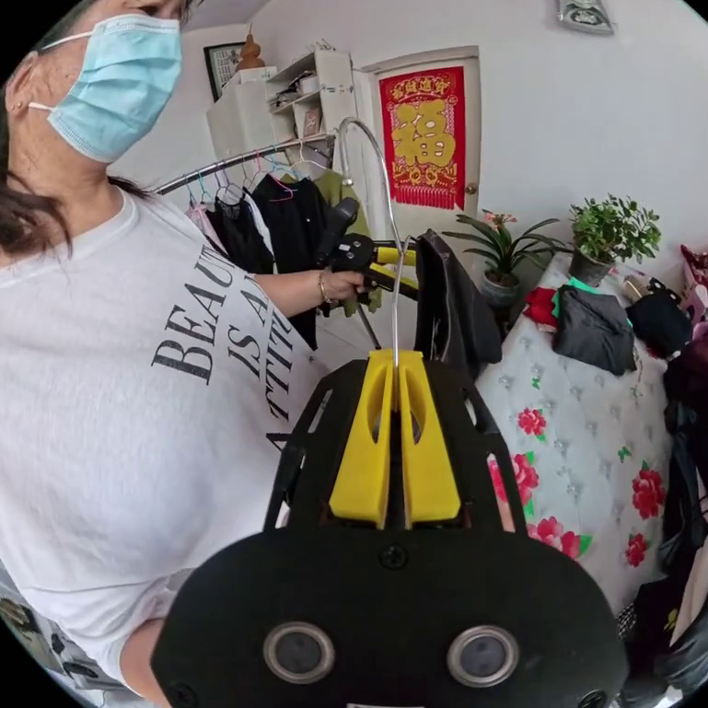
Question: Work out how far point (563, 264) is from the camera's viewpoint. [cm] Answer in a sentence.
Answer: From the viewpoint of this photo, point (563, 264) is 107.9 cm away.

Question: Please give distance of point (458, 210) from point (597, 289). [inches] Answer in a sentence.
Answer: Point (597, 289) lies at a distance from point (458, 210) of about 42.0 in.

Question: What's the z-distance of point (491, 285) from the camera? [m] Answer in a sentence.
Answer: Measured from the camera, point (491, 285) is 1.542 m away.

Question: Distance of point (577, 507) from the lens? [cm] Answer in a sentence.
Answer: Point (577, 507) lies at roughly 40.2 cm from the camera.

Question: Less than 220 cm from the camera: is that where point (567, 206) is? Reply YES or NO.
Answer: YES

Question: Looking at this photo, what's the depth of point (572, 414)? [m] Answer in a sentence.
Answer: Point (572, 414) has a depth from the camera of 0.567 m.

